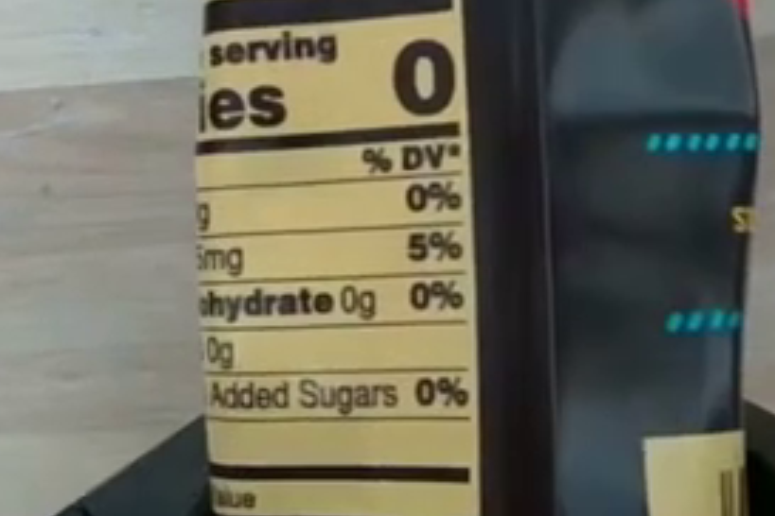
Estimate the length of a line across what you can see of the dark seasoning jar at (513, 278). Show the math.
Physical size ~ 4.3 cm
Endpoints: (199, 289), (744, 271)
Apparent size = sqrt((744 - 199)**2 + (289 - 271)**2) = 545 px
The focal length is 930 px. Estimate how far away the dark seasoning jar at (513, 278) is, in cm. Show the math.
Depth = focal length * physical size / apparent size = 930 * 4.3 / 545 = 7.3 cm
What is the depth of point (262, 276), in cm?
7.3
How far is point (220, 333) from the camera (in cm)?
7.4
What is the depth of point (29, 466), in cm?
11.9
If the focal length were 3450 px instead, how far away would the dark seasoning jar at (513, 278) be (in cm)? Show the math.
Depth = focal length * physical size / apparent size = 3450 * 4.3 / 545 = 27.2 cm
